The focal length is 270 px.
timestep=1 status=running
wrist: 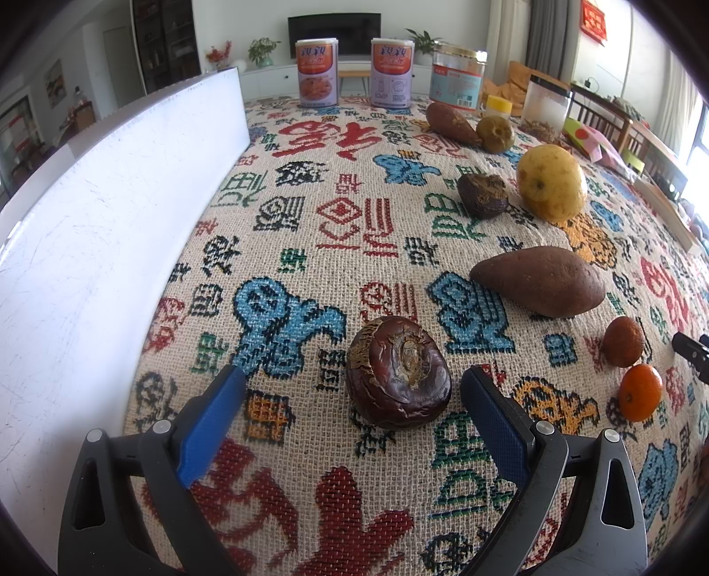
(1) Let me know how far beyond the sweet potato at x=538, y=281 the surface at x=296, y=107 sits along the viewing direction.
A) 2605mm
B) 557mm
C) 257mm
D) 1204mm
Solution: C
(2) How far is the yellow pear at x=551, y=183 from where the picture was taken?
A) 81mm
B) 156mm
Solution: B
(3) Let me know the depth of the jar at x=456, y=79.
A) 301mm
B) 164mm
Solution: A
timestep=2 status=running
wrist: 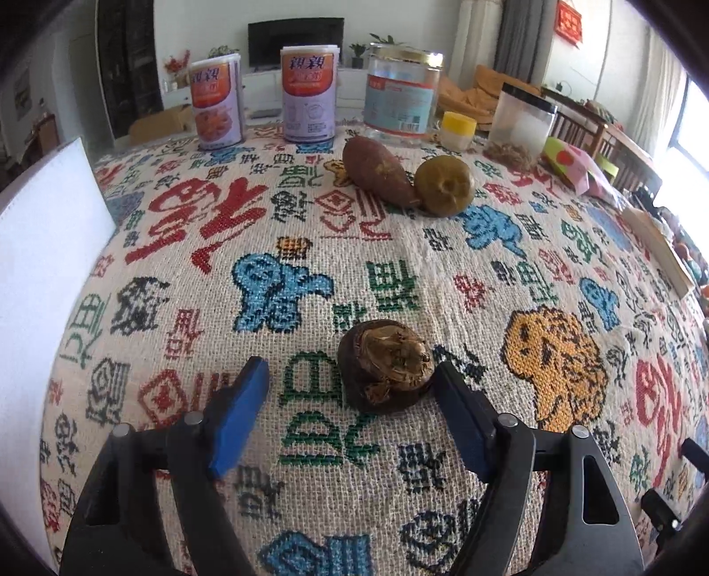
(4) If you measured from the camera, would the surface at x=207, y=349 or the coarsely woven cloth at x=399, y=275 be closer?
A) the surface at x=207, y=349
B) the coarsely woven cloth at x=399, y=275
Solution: A
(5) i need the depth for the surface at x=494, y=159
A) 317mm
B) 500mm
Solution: A
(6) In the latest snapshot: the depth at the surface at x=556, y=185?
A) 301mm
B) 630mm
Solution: A
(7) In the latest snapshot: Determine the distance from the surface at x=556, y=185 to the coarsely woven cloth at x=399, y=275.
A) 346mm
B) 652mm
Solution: A
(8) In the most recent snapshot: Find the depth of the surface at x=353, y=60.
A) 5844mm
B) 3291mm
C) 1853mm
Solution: C
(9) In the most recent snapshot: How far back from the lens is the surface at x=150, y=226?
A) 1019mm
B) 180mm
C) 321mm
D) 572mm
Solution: B
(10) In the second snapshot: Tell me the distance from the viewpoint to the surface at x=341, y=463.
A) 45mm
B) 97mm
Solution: B
